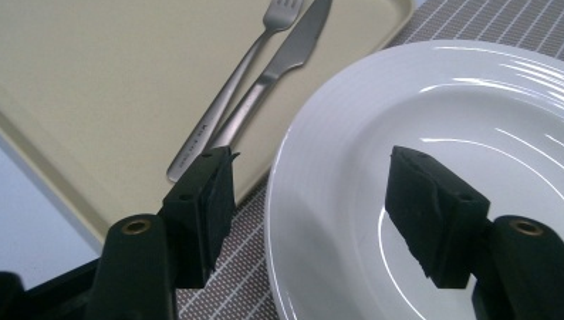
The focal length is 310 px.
> Distance of the plate at (x=483, y=134) from the lens? Give it in metres. Leave out the unit.
0.173
> Find the distance between the fork at (x=218, y=107) and the camera. Give it in metres. Leave out the unit.
0.193
> Which one is more in the foreground, the surface at (x=428, y=221) or the surface at (x=411, y=128)?
surface at (x=428, y=221)
> From this vantage point, how far off is the surface at (x=449, y=296)? Give it in metres. Leave out the unit.
0.141
